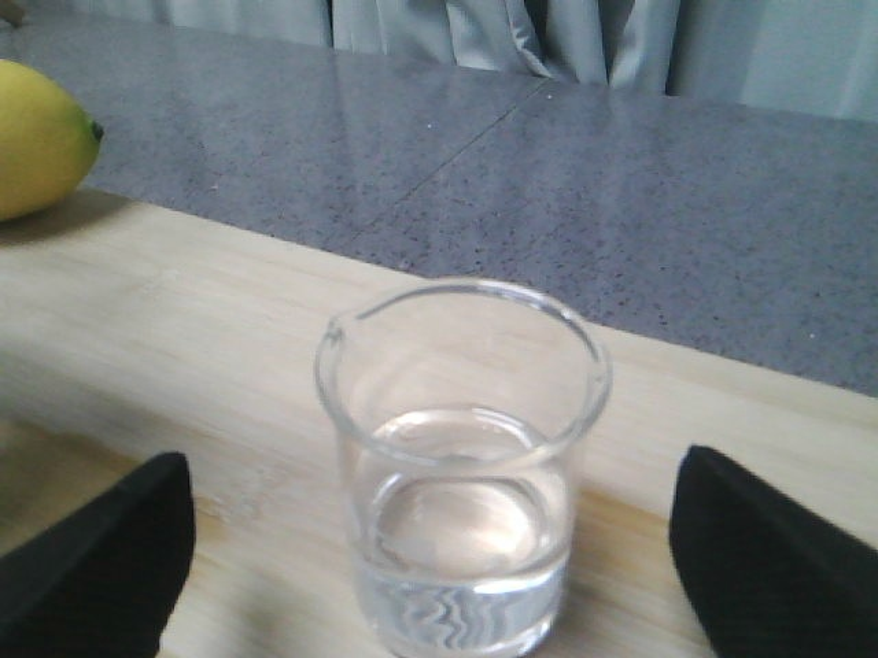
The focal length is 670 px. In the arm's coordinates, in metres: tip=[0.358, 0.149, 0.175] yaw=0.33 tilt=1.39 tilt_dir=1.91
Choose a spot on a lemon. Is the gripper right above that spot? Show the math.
Lemon: at (50, 140)
Spot straight below the gripper: (453, 622)
Gap right in the picture ≈ -0.148 m
Gap up in the picture ≈ 0.175 m
Picture right, in the arm's axes = (cos(yaw), sin(yaw)) = (cos(0.33), sin(0.33)) = (0.946, 0.324)
Picture up, in the arm's axes = (-sin(yaw), cos(yaw)) = (-0.324, 0.946)
Move = gap right × picture right + gap up × picture up = -0.148 × (0.946, 0.324) + 0.175 × (-0.324, 0.946) = (-0.197, 0.118) m
Goal = tip + move = (0.358, 0.149) + (-0.197, 0.118) = (0.161, 0.267) m
Distance to move = √((-0.197)² + 0.118²) = 0.230 m
Lined up (within 0.02 m)? 0.230 ≥ 0.02, so no
